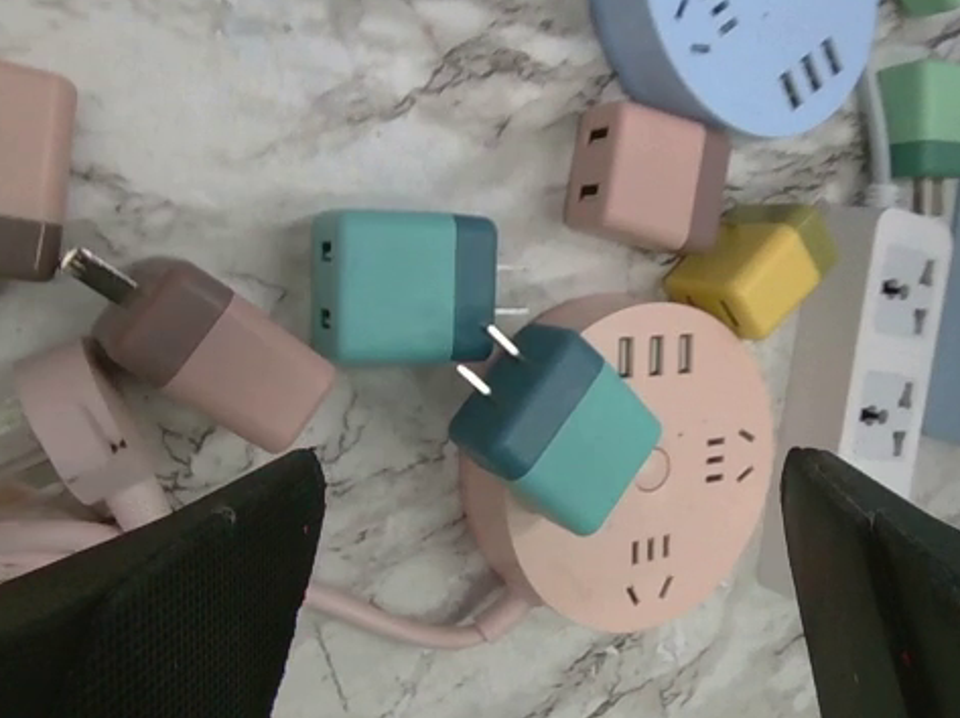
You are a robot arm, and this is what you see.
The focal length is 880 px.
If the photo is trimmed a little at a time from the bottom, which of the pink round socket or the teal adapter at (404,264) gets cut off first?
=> The pink round socket.
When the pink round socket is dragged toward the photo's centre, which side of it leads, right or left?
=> Left.
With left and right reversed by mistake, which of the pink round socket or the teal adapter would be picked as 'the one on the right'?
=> The teal adapter.
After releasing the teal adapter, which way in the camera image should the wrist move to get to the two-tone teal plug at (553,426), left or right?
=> Right.
